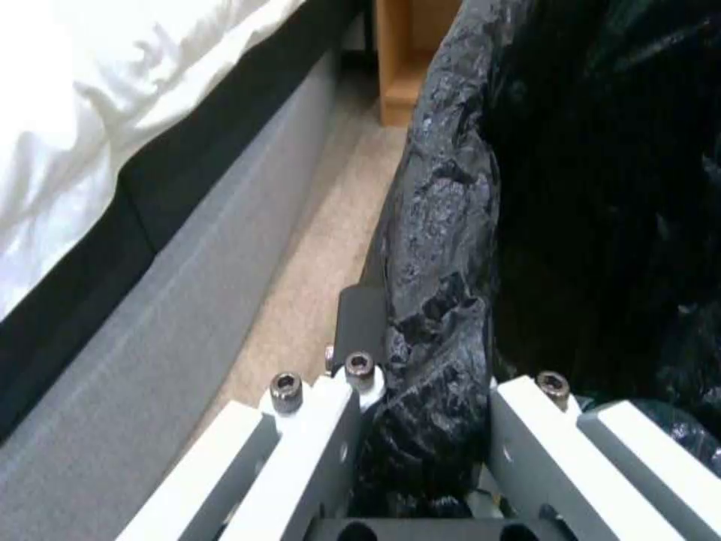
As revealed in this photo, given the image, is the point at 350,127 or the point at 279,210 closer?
the point at 279,210

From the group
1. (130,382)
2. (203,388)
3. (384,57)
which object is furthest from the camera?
(384,57)

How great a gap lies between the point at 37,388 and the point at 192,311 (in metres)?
0.179

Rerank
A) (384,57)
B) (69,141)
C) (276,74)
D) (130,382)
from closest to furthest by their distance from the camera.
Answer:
(69,141) → (130,382) → (276,74) → (384,57)

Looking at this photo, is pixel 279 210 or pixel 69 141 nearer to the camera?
pixel 69 141

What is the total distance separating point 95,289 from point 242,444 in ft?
1.330

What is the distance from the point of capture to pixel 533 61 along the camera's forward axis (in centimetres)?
15.3

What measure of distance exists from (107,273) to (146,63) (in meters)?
0.173

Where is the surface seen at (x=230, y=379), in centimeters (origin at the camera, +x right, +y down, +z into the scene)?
(-21.0, 12.5, 58.5)

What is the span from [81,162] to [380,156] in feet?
2.315

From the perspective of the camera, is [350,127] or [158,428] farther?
[350,127]

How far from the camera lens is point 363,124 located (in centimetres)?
105.6

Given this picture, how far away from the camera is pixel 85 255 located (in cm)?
37.1

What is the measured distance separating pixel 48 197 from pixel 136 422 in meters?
0.235

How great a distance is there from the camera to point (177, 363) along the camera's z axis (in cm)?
49.0

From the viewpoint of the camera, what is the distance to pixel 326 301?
666 mm

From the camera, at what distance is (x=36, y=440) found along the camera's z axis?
347 mm

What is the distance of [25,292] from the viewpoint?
30.0cm

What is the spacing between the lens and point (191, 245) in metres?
0.498

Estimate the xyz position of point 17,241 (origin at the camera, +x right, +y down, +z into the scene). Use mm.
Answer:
(-269, -19, 285)

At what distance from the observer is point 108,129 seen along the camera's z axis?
0.338m

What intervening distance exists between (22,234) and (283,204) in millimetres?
461

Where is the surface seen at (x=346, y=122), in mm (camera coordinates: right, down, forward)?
(-47, -329, 1065)
